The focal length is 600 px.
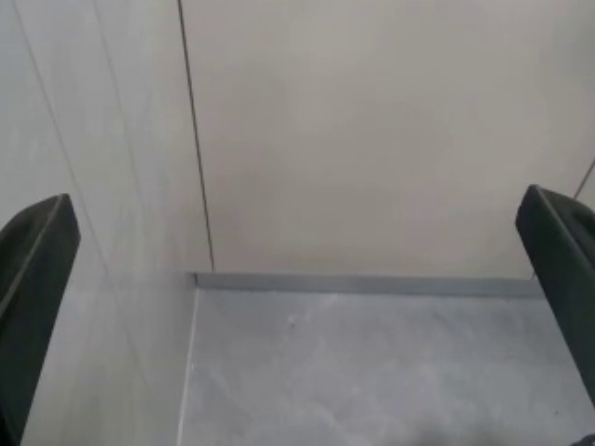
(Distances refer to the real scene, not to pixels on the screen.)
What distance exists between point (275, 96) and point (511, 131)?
0.226m

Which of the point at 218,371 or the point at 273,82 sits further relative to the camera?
the point at 218,371

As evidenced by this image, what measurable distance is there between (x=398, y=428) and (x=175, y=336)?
0.950 feet

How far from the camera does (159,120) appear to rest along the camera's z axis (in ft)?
1.710

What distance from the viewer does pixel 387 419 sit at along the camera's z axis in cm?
73.1

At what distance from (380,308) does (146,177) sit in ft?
1.461

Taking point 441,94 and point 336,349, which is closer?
point 441,94

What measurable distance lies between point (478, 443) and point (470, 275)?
19.7 cm

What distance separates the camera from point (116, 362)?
0.418m

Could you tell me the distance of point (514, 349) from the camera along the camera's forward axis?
0.801m

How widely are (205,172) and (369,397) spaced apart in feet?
1.156

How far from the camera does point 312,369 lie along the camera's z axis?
0.765 metres

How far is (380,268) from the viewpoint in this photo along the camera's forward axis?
73.3 cm

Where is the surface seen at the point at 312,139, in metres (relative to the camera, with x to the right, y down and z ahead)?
(0.012, -0.079, 0.574)

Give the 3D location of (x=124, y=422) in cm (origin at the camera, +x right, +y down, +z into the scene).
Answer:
(-13.2, 15.1, 44.6)

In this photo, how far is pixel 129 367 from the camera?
45.3cm

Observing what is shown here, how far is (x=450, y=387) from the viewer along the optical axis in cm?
76.1

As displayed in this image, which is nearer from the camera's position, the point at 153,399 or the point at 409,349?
the point at 153,399

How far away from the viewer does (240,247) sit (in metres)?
0.695

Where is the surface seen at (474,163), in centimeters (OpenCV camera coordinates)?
(17.2, -5.8, 60.9)

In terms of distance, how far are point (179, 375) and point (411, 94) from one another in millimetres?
402
